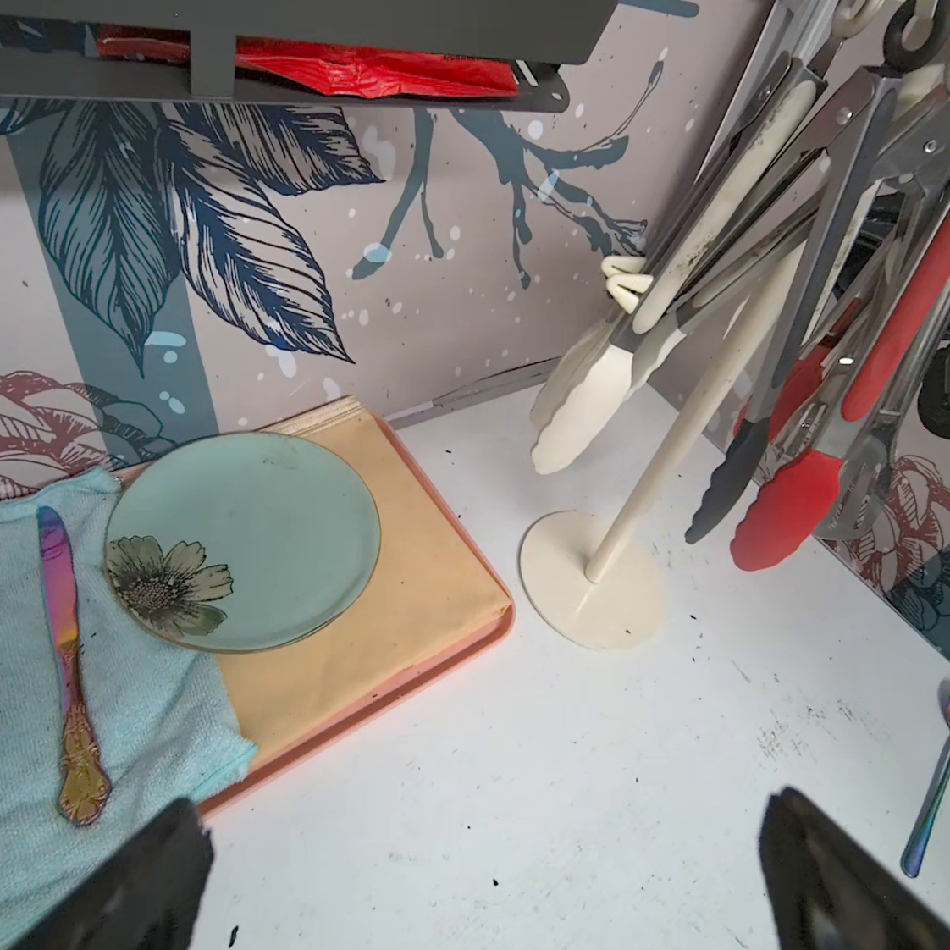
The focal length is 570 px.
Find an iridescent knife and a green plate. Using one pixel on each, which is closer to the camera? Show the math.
Iridescent knife: pixel (86, 785), depth ≈ 32.9 cm
Green plate: pixel (245, 534), depth ≈ 45.6 cm
Comparison: 32.9 < 45.6
Closer to the camera: iridescent knife
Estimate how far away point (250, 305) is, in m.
0.478
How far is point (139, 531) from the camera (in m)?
0.431
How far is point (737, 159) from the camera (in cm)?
25.1
